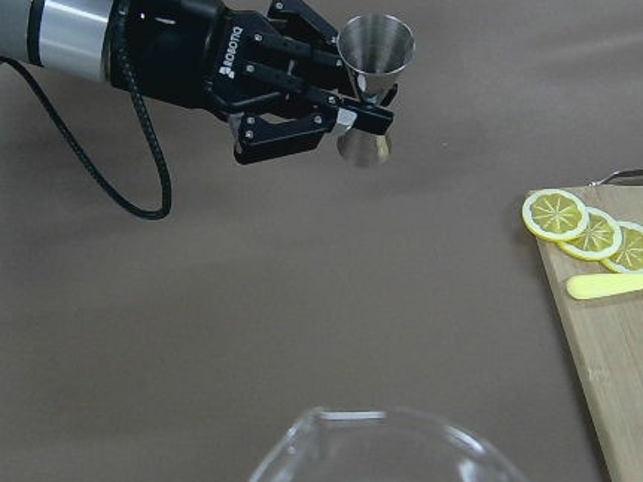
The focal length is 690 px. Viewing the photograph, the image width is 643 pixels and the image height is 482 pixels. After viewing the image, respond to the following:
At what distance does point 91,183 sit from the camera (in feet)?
2.239

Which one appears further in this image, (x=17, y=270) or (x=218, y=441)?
(x=17, y=270)

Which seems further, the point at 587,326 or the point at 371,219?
the point at 371,219

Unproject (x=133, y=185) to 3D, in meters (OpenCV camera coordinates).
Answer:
(-0.188, -0.056, 0.682)

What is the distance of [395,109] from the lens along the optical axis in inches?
29.01

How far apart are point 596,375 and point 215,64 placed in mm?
382

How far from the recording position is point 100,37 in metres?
0.426

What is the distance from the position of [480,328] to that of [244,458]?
22.5 centimetres

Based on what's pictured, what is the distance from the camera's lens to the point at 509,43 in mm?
791

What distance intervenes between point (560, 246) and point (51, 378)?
453 millimetres

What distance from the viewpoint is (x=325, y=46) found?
47.0 cm

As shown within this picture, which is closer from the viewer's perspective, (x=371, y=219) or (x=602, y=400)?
(x=602, y=400)

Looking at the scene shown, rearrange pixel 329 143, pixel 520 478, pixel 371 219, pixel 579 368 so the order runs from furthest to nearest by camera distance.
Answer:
pixel 329 143 > pixel 371 219 > pixel 579 368 > pixel 520 478

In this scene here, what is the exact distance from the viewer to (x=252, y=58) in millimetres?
452

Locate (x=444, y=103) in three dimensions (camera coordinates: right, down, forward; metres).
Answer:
(0.133, -0.149, 0.741)

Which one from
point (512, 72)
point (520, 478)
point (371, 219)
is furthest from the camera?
point (512, 72)

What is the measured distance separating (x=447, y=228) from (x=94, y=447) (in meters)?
0.361

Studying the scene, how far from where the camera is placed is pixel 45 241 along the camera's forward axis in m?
0.646

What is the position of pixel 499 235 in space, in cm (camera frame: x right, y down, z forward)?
(16.7, -0.5, 65.0)

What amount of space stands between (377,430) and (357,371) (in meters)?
0.053

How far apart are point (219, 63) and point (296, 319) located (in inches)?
9.76

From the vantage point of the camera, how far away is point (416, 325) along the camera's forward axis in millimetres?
602

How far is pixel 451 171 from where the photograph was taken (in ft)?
2.266
